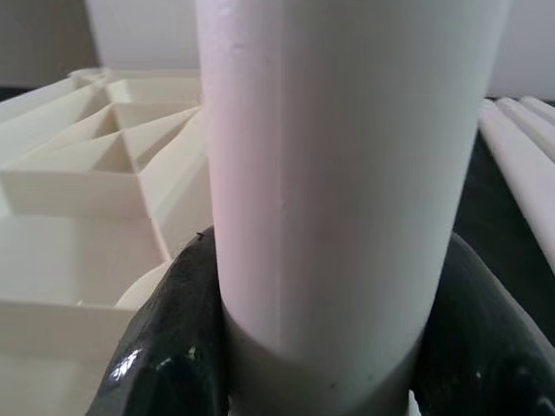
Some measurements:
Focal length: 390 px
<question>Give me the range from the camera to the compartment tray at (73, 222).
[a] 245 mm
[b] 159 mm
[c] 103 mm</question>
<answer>a</answer>
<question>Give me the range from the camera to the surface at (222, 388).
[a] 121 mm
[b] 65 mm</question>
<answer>b</answer>
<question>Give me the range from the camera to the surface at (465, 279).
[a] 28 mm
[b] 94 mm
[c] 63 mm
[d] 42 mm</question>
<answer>c</answer>
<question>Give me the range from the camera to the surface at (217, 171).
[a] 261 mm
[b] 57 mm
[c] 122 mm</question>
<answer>b</answer>
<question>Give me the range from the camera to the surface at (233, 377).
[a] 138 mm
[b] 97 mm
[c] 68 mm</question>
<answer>c</answer>
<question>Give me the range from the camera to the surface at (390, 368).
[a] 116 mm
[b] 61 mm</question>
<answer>b</answer>
